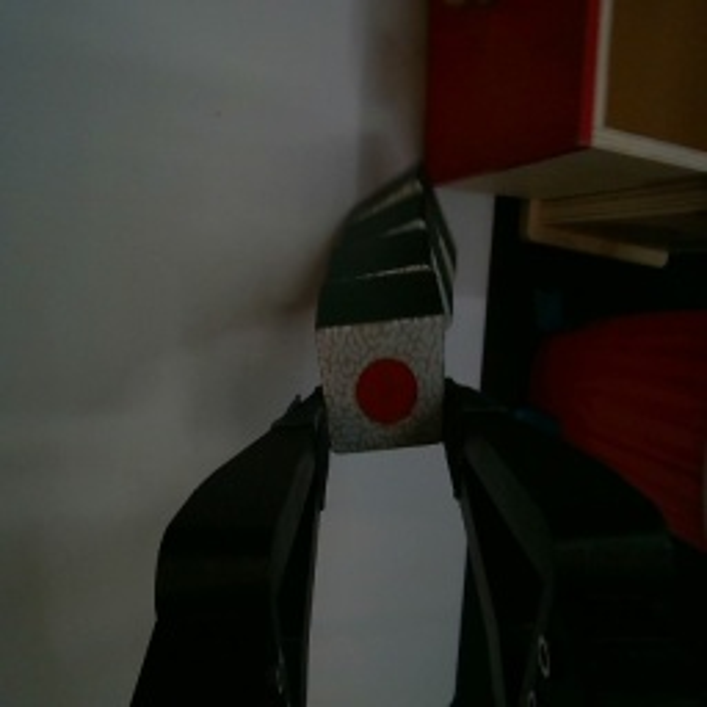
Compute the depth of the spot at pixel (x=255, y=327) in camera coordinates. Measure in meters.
That's 0.189m.
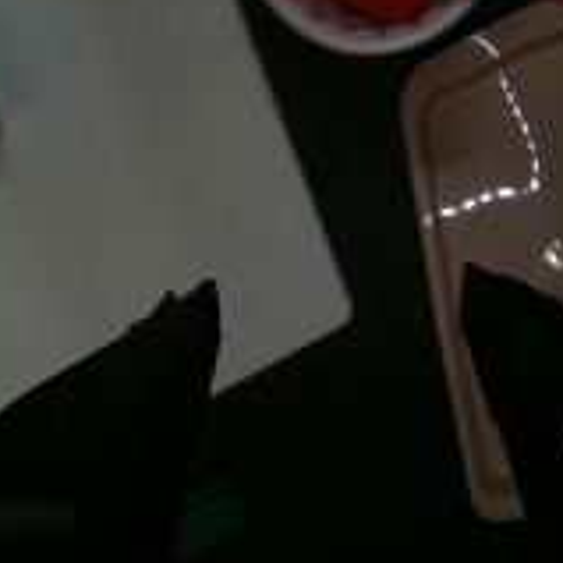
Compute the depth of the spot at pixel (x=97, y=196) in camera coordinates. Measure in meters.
That's 0.302m.
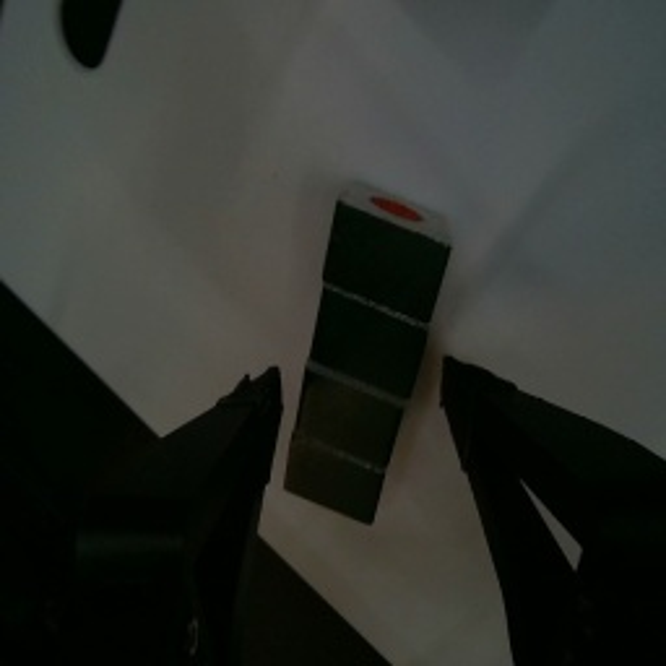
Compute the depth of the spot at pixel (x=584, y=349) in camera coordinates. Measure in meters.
That's 0.142m.
